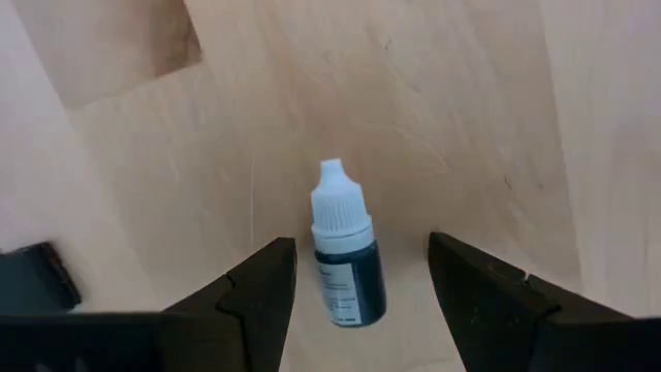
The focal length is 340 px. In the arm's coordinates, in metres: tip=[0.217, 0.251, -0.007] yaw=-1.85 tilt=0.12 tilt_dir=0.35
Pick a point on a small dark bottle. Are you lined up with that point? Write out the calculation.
Small dark bottle: at (347, 253)
Where the gripper would land: (363, 244)
Offset right in the picture ≈ -0.005 m
Offset up in the picture ≈ 0.003 m
Picture right, in the arm's axes = (cos(yaw), sin(yaw)) = (cos(-1.85), sin(-1.85)) = (-0.276, -0.961)
Picture up, in the arm's axes = (-sin(yaw), cos(yaw)) = (0.961, -0.276)
Move = offset right · picture right + offset up · picture up = -0.005 · (-0.276, -0.961) + 0.003 · (0.961, -0.276) = (0.004, 0.004) m
New position = tip + move = (0.217, 0.251) + (0.004, 0.004) = (0.221, 0.255) m
Distance to move = √(0.004² + 0.004²) = 0.006 m
Lined up (within 0.02 m)? 0.006 < 0.02, so yes
